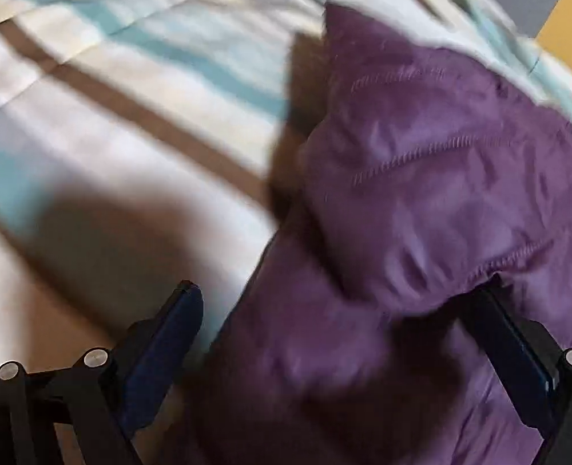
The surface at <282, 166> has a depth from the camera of 0.173 metres.
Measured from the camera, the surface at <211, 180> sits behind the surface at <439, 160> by 0.028 metres.
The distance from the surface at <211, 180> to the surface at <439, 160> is 0.101 metres.
